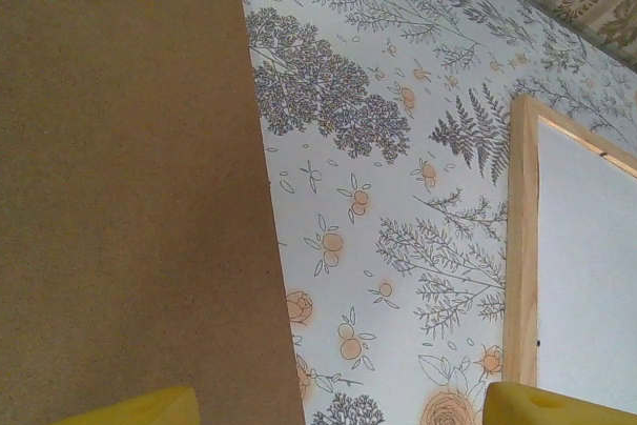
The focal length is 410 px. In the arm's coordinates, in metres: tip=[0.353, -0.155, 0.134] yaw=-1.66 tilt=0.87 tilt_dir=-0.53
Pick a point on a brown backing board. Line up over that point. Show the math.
Brown backing board: pixel (139, 283)
Where the gripper would land: (230, 393)
Gap right in the picture: about -0.045 m
Gap up in the picture: about 0.048 m
Picture right, in the arm's axes = (cos(yaw), sin(yaw)) = (cos(-1.66), sin(-1.66)) = (-0.089, -0.996)
Picture up, in the arm's axes = (-sin(yaw), cos(yaw)) = (0.996, -0.089)
Move = gap right * picture right + gap up * picture up = -0.045 * (-0.089, -0.996) + 0.048 * (0.996, -0.089) = (0.052, 0.041) m
New position = tip + move = (0.353, -0.155) + (0.052, 0.041) = (0.405, -0.114) m
Distance to move = sqrt(0.052^2 + 0.041^2) = 0.066 m
Already lined up (within 0.02 m)? 0.066 >= 0.02, so no
